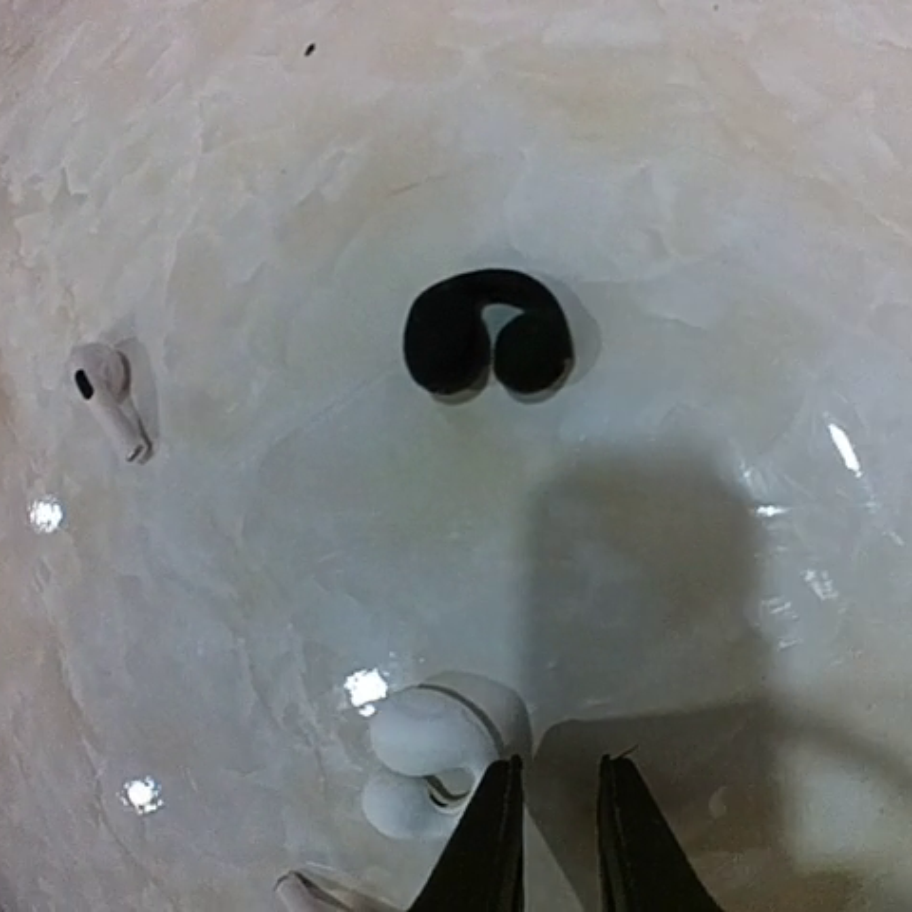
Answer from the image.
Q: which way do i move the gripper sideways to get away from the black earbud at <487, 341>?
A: right
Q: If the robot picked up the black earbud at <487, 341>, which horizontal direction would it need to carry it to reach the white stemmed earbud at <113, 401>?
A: left
